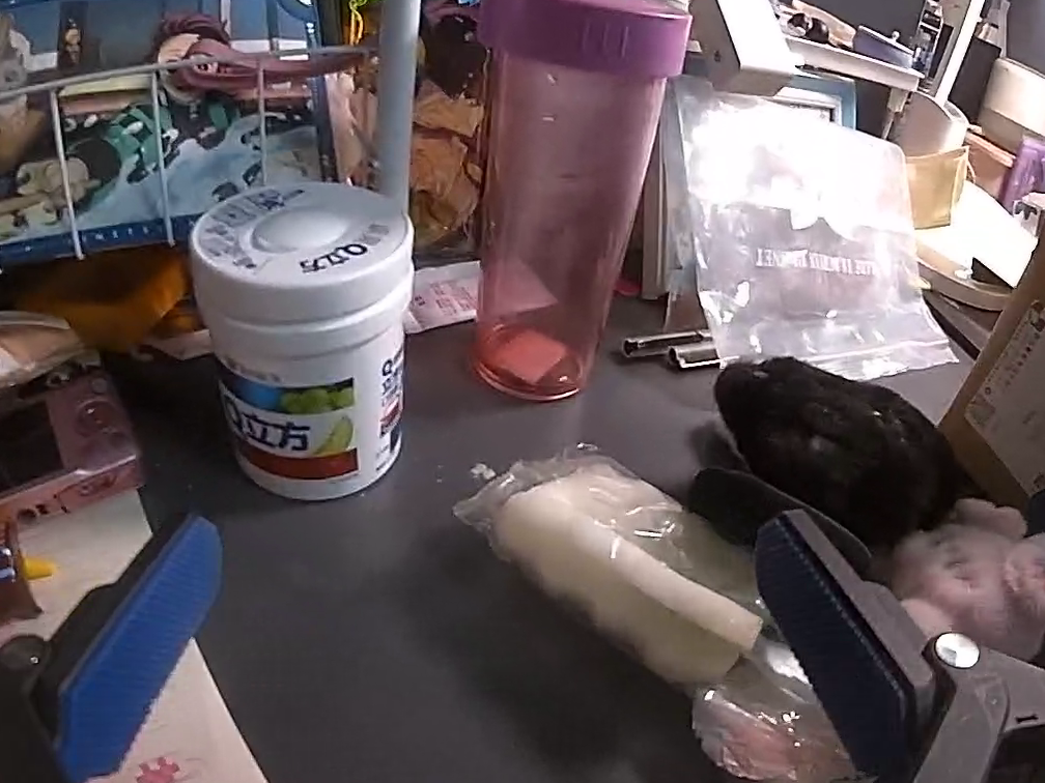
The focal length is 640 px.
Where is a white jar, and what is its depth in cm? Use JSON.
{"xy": [306, 344], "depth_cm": 17.8}
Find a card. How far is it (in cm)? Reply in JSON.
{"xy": [192, 760], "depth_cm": 13.3}
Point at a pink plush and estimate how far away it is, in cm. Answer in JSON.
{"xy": [1000, 584], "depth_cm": 13.1}
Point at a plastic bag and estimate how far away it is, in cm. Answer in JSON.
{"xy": [627, 574], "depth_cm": 17.1}
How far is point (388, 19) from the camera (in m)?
0.190
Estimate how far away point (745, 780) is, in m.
0.132
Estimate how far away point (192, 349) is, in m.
0.277
